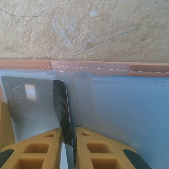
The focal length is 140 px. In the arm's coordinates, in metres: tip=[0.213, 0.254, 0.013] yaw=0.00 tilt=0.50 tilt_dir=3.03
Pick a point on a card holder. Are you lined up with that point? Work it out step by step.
Card holder: pixel (89, 66)
Going straight down, the gripper lands at: (68, 133)
Gap right in the image ≈ 0.011 m
Gap up in the image ≈ 0.048 m
Image right, in the arm's axes = (cos(yaw), sin(yaw)) = (cos(0.00), sin(0.00)) = (1.000, 0.000)
Image up, in the arm's axes = (-sin(yaw), cos(yaw)) = (0.000, 1.000)
Move = gap right × image right + gap up × image up = 0.011 × (1.000, 0.000) + 0.048 × (0.000, 1.000) = (0.011, 0.048) m
New position = tip + move = (0.213, 0.254) + (0.011, 0.048) = (0.224, 0.302) m
Length of the move = √(0.011² + 0.048²) = 0.049 m
Lined up (within 0.02 m)? 0.049 ≥ 0.02, so no
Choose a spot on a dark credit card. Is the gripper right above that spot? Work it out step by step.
Dark credit card: pixel (61, 102)
Going straight down, the gripper lands at: (68, 133)
Gap right in the image ≈ -0.004 m
Gap up in the image ≈ 0.024 m
Image right, in the arm's axes = (cos(yaw), sin(yaw)) = (cos(0.00), sin(0.00)) = (1.000, 0.000)
Image up, in the arm's axes = (-sin(yaw), cos(yaw)) = (0.000, 1.000)
Move = gap right × image right + gap up × image up = -0.004 × (1.000, 0.000) + 0.024 × (0.000, 1.000) = (-0.004, 0.024) m
New position = tip + move = (0.213, 0.254) + (-0.004, 0.024) = (0.209, 0.278) m
Length of the move = √((-0.004)² + 0.024²) = 0.024 m
Lined up (within 0.02 m)? 0.024 ≥ 0.02, so no
